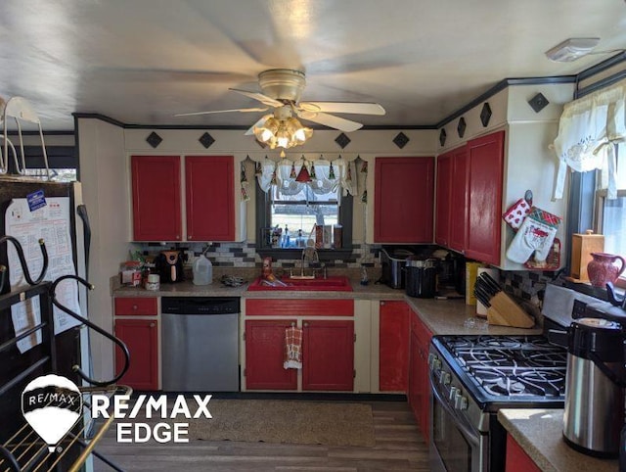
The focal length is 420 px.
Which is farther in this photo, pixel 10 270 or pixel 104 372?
pixel 104 372

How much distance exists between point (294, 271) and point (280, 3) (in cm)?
276

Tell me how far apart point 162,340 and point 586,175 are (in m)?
3.18

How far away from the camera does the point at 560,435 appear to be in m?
1.35

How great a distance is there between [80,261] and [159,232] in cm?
201

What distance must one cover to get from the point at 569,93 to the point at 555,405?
162 centimetres

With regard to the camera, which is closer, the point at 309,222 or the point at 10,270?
the point at 10,270

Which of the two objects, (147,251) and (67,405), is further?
(147,251)

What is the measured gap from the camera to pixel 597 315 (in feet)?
5.72

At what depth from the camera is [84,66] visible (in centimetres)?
209

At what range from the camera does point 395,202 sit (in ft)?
12.0

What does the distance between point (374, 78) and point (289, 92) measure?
1.62 ft

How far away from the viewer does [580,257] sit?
2109 millimetres

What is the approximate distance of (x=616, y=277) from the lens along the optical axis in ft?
6.30

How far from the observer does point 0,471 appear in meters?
1.29

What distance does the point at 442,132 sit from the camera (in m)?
3.44

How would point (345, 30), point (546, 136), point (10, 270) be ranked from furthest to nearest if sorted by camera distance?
point (546, 136) → point (345, 30) → point (10, 270)

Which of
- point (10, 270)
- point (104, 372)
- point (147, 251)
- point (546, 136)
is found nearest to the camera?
point (10, 270)

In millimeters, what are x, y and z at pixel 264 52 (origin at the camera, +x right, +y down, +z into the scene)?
(-215, -815, 1854)

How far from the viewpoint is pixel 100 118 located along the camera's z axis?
3.26 meters

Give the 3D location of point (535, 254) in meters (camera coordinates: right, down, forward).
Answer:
(1.22, 0.10, 2.29)

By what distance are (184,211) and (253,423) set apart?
185 cm

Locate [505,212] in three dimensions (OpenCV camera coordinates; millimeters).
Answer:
(1063, -127, 2305)
